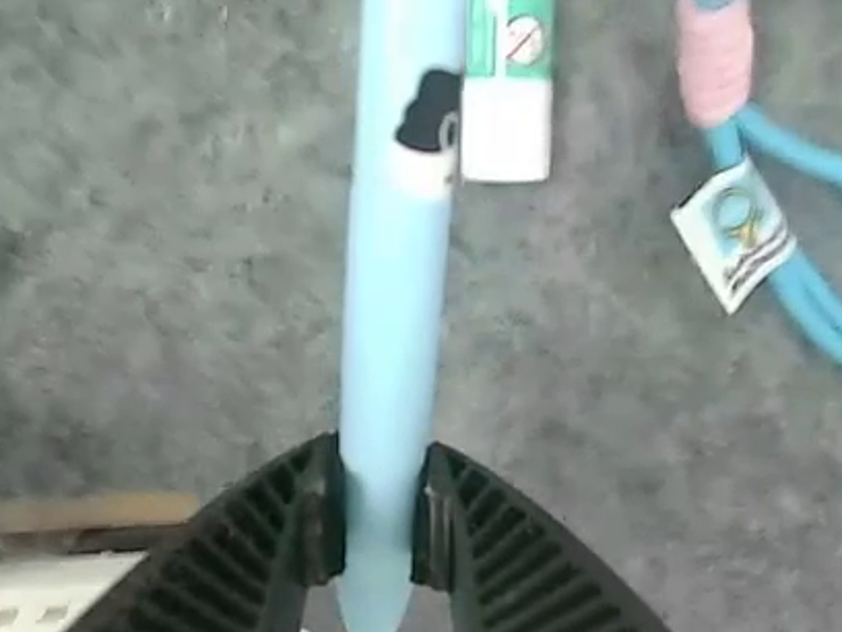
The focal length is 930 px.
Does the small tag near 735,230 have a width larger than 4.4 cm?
No
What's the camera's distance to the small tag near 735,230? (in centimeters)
Estimated at 22.7 cm.
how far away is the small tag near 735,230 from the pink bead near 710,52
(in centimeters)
About 4.5 cm, straight-line.
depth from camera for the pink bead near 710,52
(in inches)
8.1 in from the camera.
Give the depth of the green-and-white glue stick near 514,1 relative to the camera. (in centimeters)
Somewhere near 20.0 cm.
